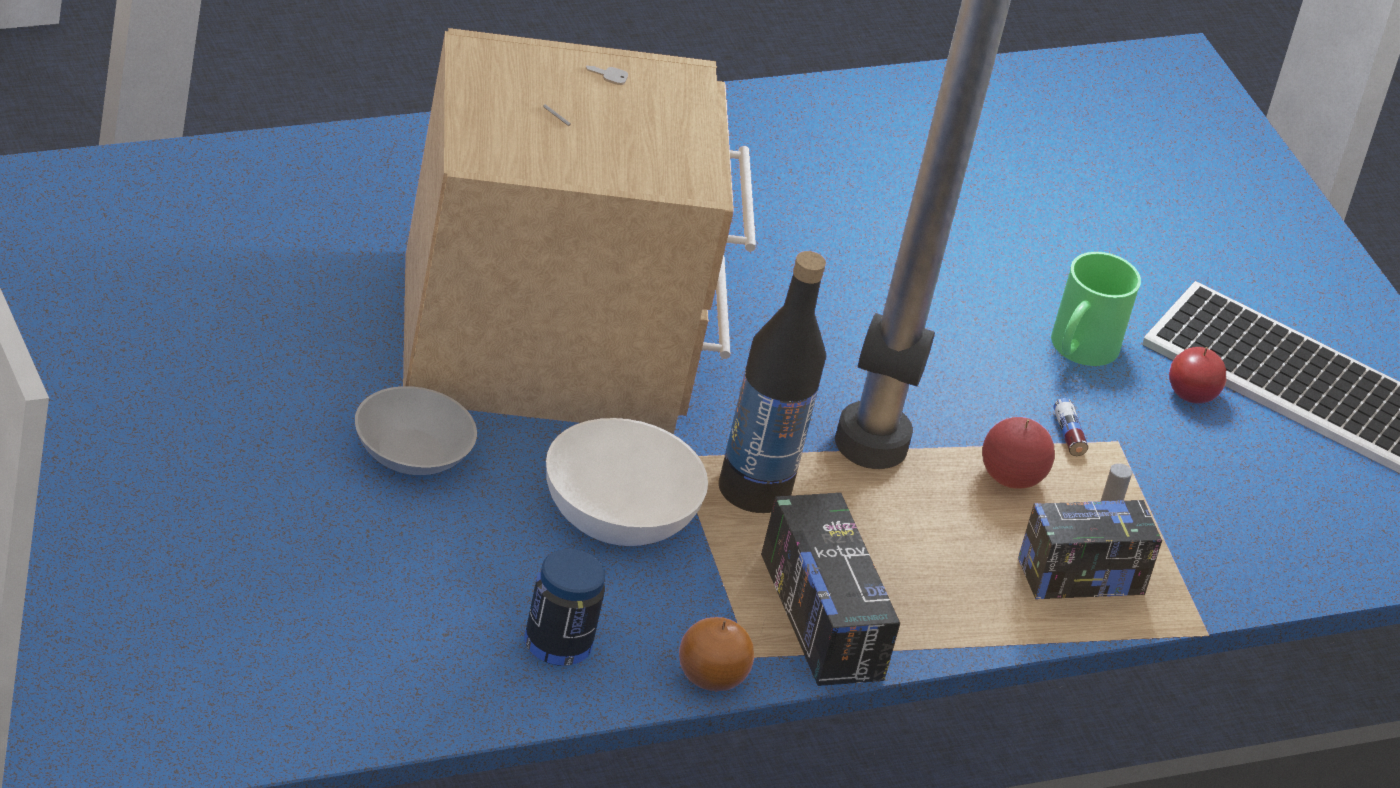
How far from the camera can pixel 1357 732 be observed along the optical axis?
4576mm

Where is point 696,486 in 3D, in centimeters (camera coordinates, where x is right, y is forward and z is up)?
(-0.4, 485.8, -9.3)

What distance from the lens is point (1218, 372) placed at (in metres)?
5.14

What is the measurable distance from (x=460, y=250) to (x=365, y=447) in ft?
0.72

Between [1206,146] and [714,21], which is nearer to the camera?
[1206,146]

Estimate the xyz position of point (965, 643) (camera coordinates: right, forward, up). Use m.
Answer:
(0.265, 4.811, -0.249)

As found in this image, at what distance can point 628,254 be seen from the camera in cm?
482.7

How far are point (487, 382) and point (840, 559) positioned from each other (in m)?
0.43

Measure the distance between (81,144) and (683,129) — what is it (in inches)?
72.30

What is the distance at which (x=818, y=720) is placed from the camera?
232.87 inches

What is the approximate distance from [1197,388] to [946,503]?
34.4 cm

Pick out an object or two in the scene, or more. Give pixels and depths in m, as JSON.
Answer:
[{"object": "battery", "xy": [1070, 427], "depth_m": 5.072}, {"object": "bowl", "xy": [415, 429], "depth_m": 4.906}]

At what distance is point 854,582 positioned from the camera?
473.0 centimetres

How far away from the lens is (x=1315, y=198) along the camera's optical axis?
5502 mm

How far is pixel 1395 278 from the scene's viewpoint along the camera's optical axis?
22.402 ft

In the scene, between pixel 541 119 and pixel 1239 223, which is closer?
pixel 541 119

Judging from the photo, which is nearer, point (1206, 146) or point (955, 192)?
point (955, 192)

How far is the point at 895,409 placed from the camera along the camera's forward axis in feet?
16.28
